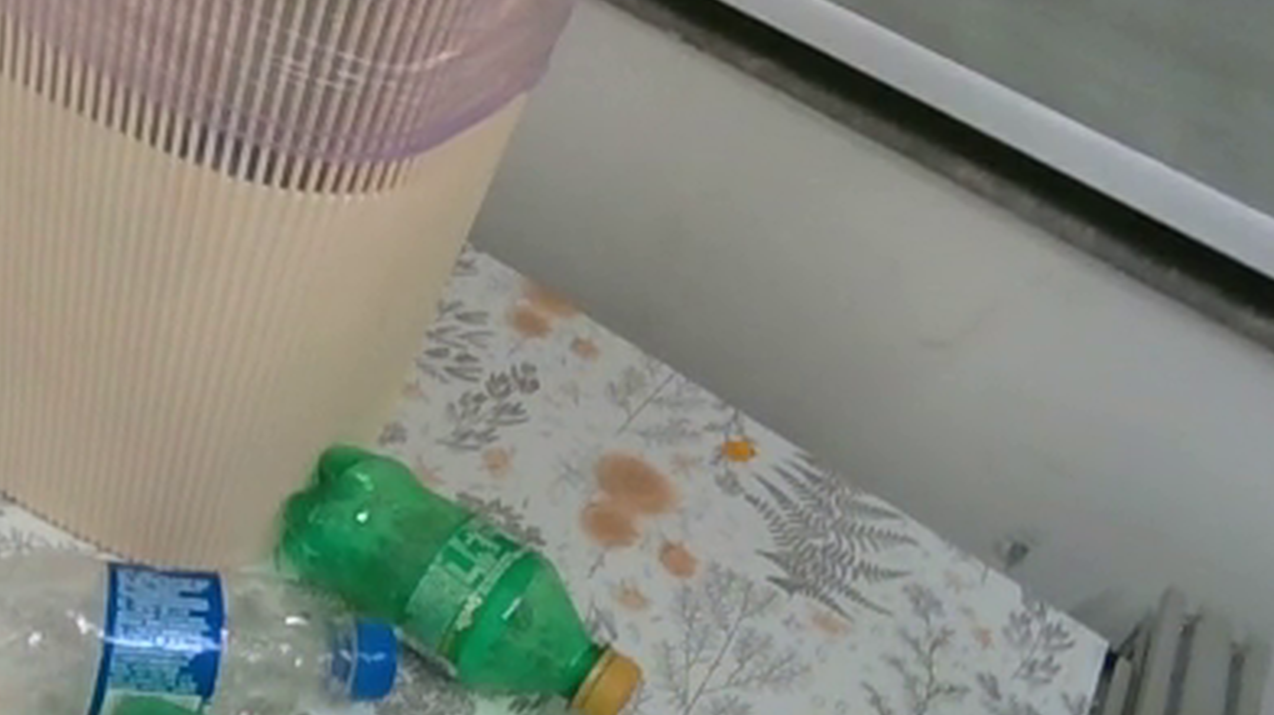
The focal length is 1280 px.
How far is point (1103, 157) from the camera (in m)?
0.72
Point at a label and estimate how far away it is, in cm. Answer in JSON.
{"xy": [167, 615], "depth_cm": 45.0}
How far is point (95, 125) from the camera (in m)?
0.42
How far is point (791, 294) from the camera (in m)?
0.88
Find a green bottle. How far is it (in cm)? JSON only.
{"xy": [381, 541], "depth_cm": 52.7}
